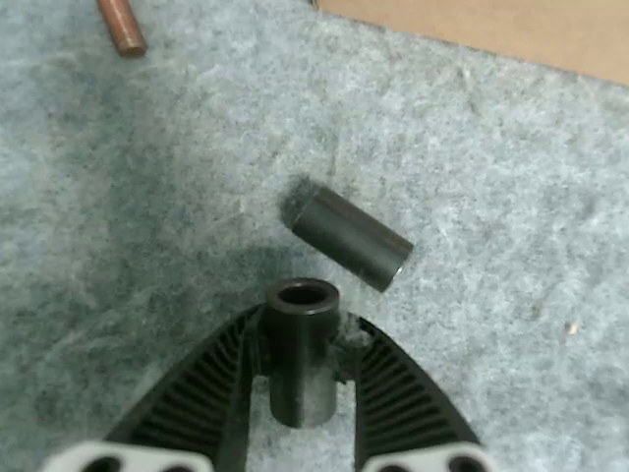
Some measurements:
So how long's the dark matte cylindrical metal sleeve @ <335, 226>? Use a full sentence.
Measured along its longest side, the dark matte cylindrical metal sleeve @ <335, 226> is about 3.2 cm.
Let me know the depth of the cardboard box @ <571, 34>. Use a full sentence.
The distance from the camera to the cardboard box @ <571, 34> is 14.4 cm.
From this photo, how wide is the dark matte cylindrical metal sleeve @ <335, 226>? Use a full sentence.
A grasp on the dark matte cylindrical metal sleeve @ <335, 226> requires a jaw opening of about 1.6 cm.
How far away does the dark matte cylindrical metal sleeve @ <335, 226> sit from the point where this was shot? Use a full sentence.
Seen from the camera, the dark matte cylindrical metal sleeve @ <335, 226> lies at a depth of 12.6 cm.
